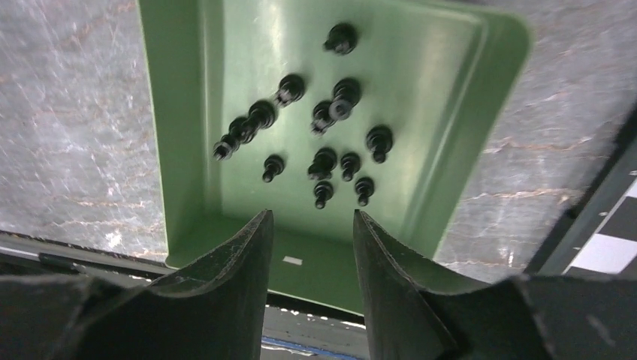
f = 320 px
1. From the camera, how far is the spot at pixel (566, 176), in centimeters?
From where the picture was taken, the spot at pixel (566, 176) is about 21.9 centimeters away.
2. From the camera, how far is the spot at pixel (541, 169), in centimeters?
From where the picture was taken, the spot at pixel (541, 169) is about 22.0 centimeters away.
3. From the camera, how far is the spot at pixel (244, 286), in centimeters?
From where the picture was taken, the spot at pixel (244, 286) is about 8.5 centimeters away.
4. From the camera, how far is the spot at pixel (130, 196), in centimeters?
From where the picture was taken, the spot at pixel (130, 196) is about 30.3 centimeters away.
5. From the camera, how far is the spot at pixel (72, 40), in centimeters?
From where the picture was taken, the spot at pixel (72, 40) is about 23.4 centimeters away.
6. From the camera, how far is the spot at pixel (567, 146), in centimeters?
From where the picture was taken, the spot at pixel (567, 146) is about 20.9 centimeters away.
